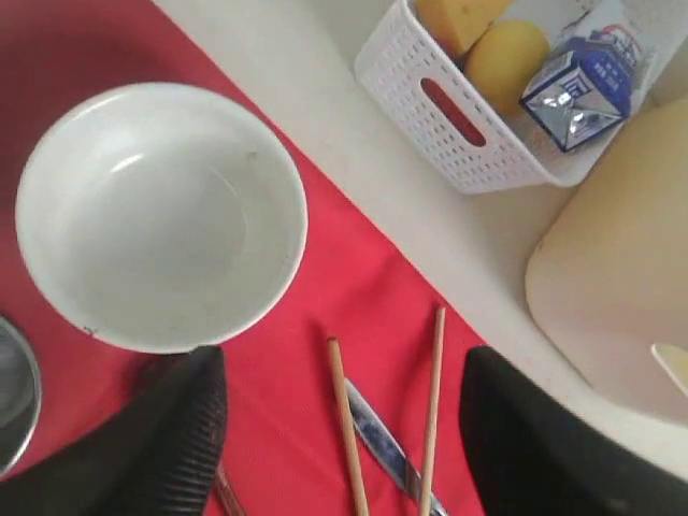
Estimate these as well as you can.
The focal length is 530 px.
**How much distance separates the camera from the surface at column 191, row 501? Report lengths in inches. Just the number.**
3.8

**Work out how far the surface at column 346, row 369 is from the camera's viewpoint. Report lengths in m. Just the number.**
0.317

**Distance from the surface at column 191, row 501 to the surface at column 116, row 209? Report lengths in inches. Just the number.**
8.2

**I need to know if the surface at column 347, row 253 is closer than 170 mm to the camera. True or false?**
False.

